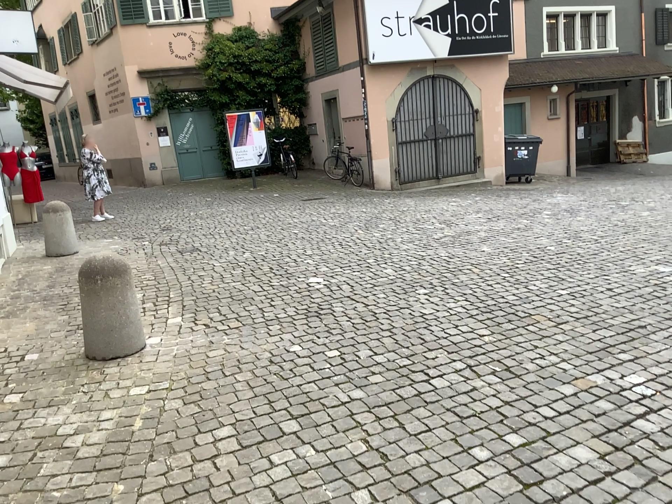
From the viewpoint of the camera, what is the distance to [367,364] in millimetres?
3391

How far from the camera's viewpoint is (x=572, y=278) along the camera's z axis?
4.92 metres

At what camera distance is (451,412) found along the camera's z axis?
2805 mm

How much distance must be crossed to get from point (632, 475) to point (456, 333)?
5.25ft

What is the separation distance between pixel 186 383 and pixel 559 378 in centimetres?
212

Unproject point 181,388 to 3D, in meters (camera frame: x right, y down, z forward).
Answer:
(-0.86, 0.78, 3.19)

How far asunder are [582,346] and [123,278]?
302cm

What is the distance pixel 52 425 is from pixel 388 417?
67.8 inches

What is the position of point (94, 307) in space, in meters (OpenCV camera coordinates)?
(-1.56, 0.36, 3.69)

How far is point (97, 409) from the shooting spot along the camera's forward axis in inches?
118

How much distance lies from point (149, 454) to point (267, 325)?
1652mm

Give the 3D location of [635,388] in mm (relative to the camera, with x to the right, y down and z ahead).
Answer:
(1615, 721, 2947)

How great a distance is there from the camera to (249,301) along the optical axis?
468cm

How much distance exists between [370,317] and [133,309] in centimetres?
168

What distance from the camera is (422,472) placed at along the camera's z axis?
2.35 m

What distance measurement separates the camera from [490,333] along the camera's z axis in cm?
377

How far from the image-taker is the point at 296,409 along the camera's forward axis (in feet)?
9.53

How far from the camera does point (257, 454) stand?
2.53 meters
